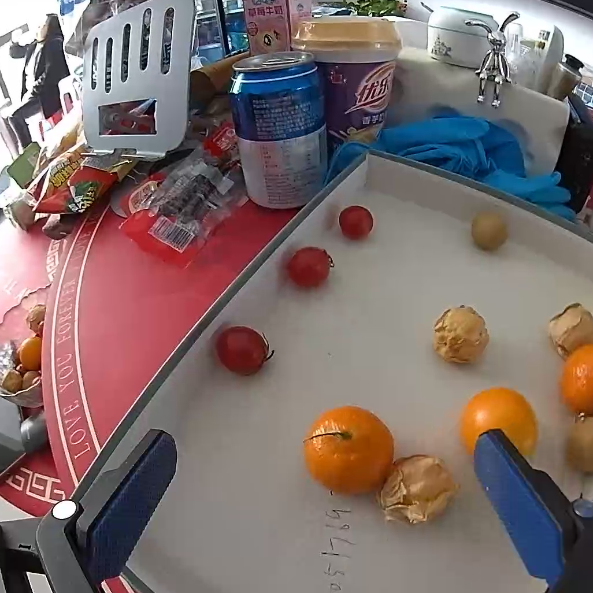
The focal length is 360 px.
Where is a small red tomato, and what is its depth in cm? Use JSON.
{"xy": [241, 347], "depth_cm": 16.4}
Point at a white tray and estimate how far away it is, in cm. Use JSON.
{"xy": [232, 548], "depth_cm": 12.8}
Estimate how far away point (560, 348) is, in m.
0.169
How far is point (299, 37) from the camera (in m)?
0.183
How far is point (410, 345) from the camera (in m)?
0.182
